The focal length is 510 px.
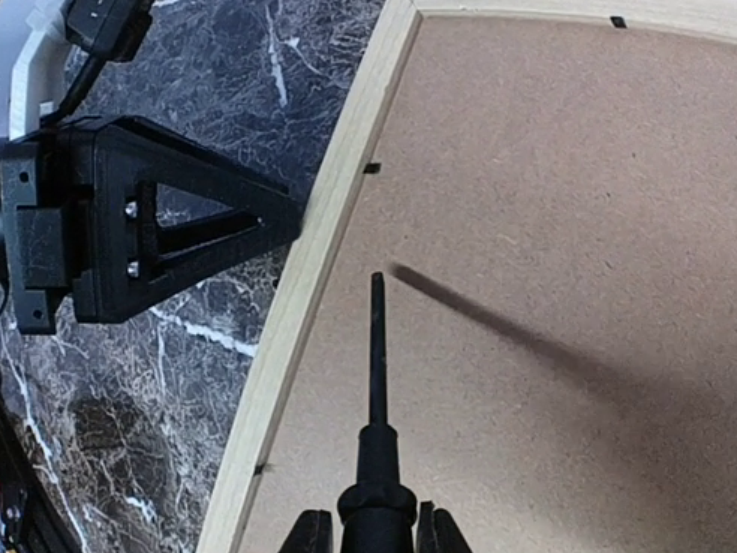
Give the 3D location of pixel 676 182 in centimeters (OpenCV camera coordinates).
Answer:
(9.3, -2.8, 13.4)

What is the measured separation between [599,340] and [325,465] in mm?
104

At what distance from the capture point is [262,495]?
19.0 cm

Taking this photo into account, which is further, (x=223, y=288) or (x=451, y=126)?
(x=223, y=288)

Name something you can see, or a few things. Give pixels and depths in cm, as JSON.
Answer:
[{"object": "red-handled screwdriver", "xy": [376, 405], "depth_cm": 11.4}]

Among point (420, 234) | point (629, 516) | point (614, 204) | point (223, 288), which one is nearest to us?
point (629, 516)

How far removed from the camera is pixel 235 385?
0.232 meters

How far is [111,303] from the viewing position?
6.38 inches

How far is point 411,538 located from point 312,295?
123 millimetres

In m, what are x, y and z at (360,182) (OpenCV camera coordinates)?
(-0.003, -0.036, 0.194)

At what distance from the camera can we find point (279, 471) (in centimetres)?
18.8

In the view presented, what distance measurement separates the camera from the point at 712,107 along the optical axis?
0.130m

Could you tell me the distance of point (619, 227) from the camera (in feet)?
0.463

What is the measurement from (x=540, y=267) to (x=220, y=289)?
0.159 metres

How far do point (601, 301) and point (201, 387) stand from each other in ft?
0.624

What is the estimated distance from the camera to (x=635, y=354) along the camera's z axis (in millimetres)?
132

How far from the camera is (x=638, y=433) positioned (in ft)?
0.417

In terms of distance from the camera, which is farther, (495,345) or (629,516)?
(495,345)
